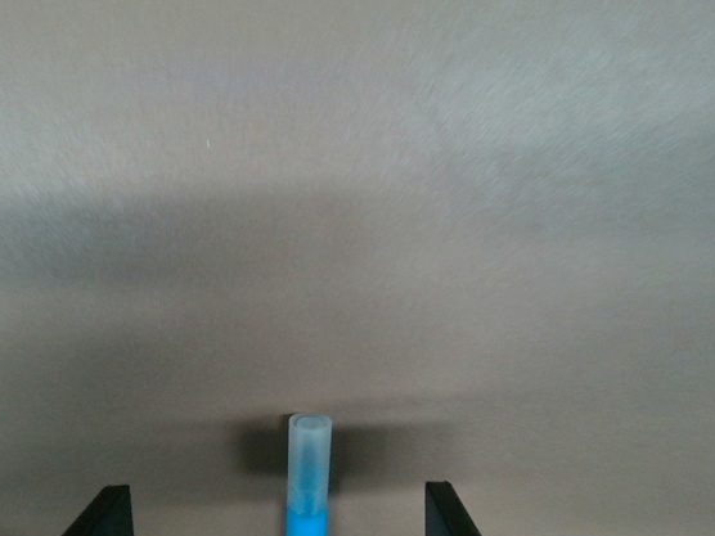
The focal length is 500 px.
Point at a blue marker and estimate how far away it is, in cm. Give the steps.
Pixel: (310, 431)
Edge pixels: (286, 514), (326, 516)
Apparent size = sqrt((326 - 286)^2 + (516 - 514)^2) = 40 px
Physical size ≈ 1.5 cm
Distance from the camera = focal length * physical size / apparent size = 500 * 1.5 / 40 = 18.8 cm
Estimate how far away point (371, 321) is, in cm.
17.6
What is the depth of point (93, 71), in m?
0.159
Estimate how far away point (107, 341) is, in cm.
18.2
